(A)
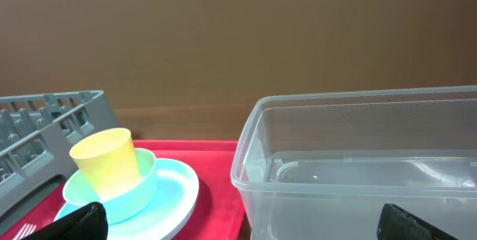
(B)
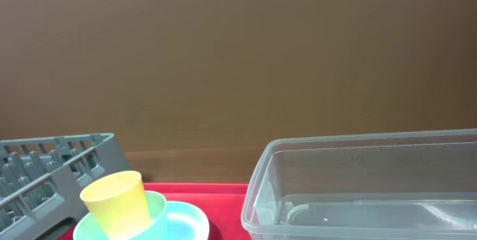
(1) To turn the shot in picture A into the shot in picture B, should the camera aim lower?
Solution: no
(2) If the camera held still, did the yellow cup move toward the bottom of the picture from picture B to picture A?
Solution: no
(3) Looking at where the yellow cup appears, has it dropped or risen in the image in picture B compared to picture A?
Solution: dropped
